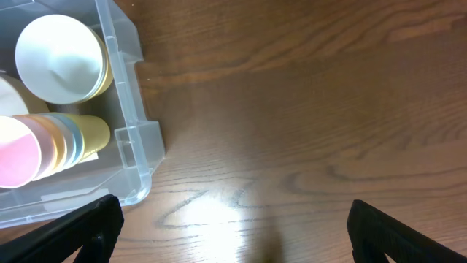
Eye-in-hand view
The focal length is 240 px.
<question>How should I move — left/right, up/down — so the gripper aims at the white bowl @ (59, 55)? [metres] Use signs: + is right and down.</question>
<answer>-0.253, -0.029</answer>
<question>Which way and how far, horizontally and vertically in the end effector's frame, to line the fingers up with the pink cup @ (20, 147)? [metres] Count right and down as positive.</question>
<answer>-0.219, 0.045</answer>
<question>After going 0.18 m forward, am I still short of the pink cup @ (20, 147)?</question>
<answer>no</answer>
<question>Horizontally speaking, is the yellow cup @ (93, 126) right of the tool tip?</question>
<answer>no</answer>
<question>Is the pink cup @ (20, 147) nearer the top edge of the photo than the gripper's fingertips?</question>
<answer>yes</answer>
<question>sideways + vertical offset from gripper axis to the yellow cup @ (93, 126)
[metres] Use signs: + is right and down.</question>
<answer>-0.205, 0.067</answer>
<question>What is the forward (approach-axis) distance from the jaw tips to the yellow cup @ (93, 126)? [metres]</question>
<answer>0.244</answer>
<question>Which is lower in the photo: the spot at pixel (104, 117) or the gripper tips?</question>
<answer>the gripper tips</answer>
